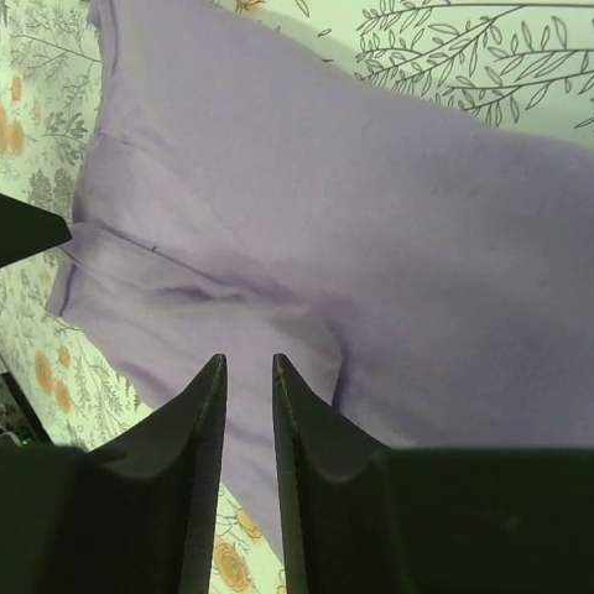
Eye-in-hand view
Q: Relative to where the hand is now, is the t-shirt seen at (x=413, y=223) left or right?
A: Right.
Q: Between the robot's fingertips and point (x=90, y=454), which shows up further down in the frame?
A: Point (x=90, y=454).
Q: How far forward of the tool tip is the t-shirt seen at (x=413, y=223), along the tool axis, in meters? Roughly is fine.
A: 0.04 meters.
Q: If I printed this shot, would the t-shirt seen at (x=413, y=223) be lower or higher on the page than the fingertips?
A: Higher.
